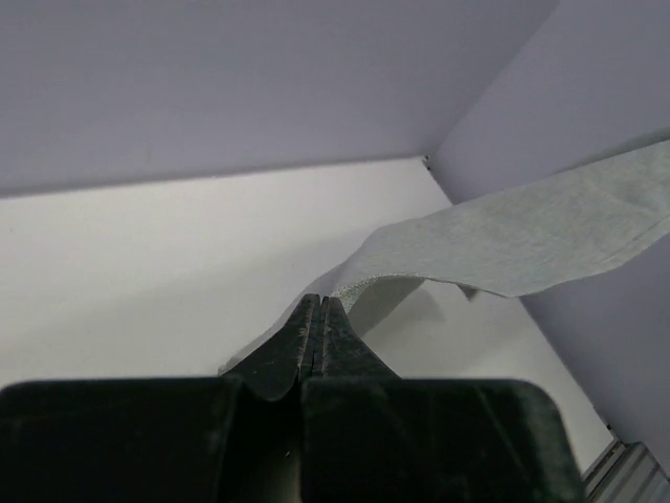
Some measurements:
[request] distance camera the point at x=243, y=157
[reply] The distance from the camera to the point at x=243, y=157 is 68.9 centimetres.
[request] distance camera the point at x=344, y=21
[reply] The distance from the camera to the point at x=344, y=21 is 54.3 centimetres.
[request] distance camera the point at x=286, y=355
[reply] The distance from the camera to the point at x=286, y=355 is 8.9 centimetres.
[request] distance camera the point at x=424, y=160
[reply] The distance from the camera to the point at x=424, y=160 is 100.4 centimetres.
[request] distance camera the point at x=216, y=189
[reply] The distance from the camera to the point at x=216, y=189 is 67.8 centimetres.
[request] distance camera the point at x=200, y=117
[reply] The distance from the camera to the point at x=200, y=117 is 56.9 centimetres.
